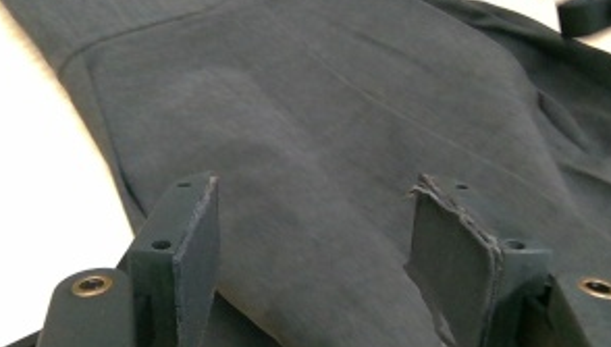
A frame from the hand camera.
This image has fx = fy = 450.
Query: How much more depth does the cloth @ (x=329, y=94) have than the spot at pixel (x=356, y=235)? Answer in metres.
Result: 0.052 m.
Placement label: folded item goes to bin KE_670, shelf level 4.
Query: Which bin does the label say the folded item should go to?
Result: Bin KE_670
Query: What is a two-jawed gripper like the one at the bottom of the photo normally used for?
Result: It is used to grasp, hold and move objects.
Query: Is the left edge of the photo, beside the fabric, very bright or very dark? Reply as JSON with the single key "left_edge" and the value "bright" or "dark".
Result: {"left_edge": "bright"}
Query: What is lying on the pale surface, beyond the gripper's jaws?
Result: A dark grey fabric item
